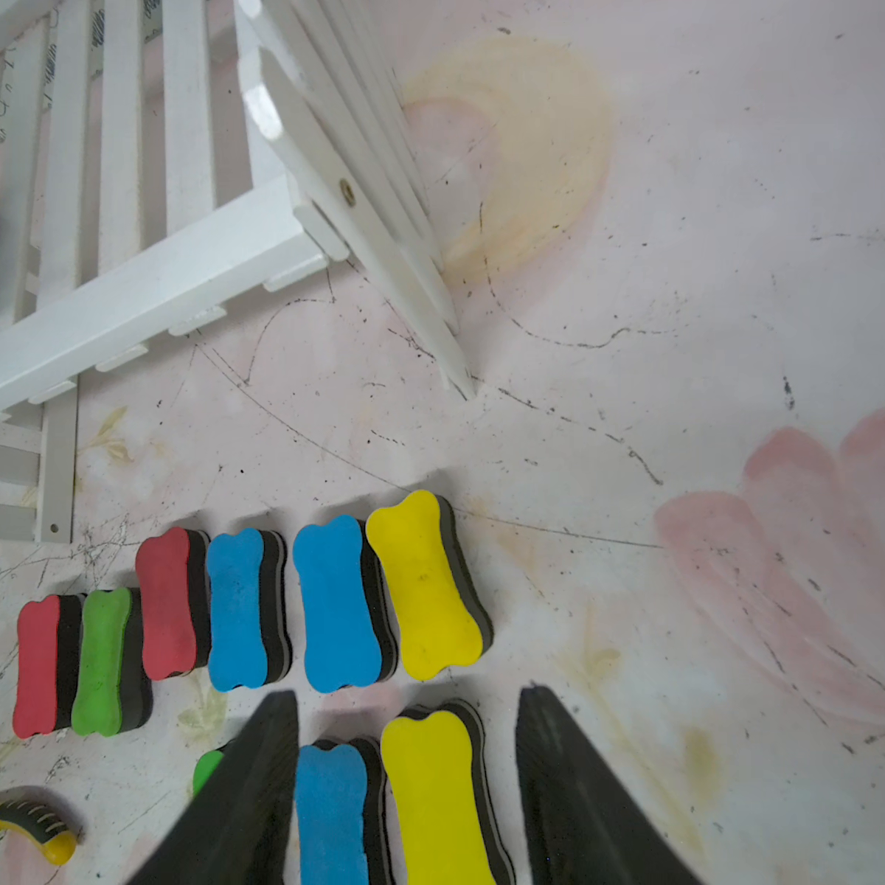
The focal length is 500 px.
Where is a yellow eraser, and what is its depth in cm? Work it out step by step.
Location: (428, 796)
Edges: (397, 808), (487, 790)
Span in the image = √((487 − 397)² + (808 − 790)²) = 92 px
Physical span ≈ 3.7 cm
Distance from the camera = focal length × physical span ÷ span in the image = 500 × 3.7 ÷ 92 = 20.1 cm
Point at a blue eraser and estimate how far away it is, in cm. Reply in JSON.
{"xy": [332, 811], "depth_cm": 20.8}
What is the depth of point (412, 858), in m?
0.19
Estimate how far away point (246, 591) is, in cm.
24.9
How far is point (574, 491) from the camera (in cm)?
21.9
